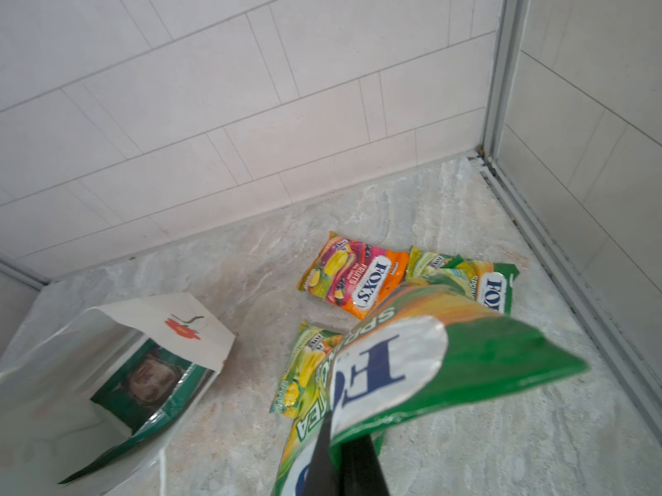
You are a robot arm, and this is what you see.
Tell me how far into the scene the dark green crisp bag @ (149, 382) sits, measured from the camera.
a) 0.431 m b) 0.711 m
a) 0.431 m
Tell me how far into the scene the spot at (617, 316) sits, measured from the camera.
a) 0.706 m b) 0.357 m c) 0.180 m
b) 0.357 m
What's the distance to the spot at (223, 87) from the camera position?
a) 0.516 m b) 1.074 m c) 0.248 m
a) 0.516 m
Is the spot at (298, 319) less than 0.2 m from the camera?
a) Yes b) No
b) No
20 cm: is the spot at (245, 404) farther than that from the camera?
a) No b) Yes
b) Yes
